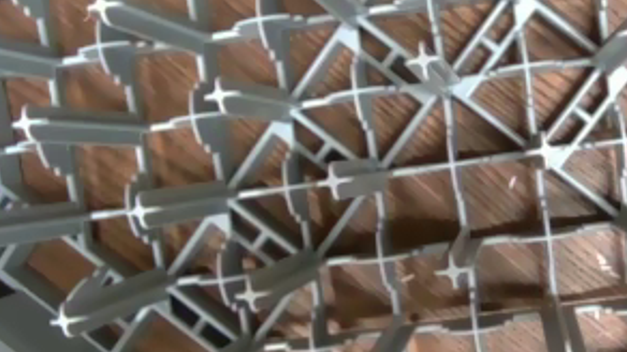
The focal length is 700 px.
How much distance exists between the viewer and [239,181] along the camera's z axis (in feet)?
1.141

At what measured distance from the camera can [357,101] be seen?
324 mm

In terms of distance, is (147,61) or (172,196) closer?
(172,196)

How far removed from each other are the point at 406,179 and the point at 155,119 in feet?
0.420

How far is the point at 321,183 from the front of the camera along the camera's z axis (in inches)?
13.01

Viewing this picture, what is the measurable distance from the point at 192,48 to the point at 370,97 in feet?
0.270

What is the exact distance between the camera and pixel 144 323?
1.191 ft

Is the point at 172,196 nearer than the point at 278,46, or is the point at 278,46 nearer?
the point at 172,196

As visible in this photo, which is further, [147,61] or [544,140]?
[147,61]

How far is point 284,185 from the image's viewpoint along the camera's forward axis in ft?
1.097

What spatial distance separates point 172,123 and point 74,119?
5.9cm

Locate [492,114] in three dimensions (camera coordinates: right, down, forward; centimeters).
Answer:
(8.2, -2.9, 31.5)

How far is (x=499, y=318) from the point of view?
314 millimetres

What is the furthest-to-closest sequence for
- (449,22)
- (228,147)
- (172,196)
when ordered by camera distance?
(228,147), (449,22), (172,196)

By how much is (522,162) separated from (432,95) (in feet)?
0.169

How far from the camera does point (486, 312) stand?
32.1 cm

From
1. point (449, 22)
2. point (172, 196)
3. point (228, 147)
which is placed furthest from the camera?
point (228, 147)

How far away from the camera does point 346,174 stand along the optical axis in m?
0.310

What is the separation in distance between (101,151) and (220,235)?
7.4 centimetres

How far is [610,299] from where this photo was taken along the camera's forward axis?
30.4 centimetres

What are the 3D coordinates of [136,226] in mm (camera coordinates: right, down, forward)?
(-80, 24, 348)

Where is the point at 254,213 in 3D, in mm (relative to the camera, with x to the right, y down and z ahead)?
(-26, 18, 345)

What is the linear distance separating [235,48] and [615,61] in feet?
0.577
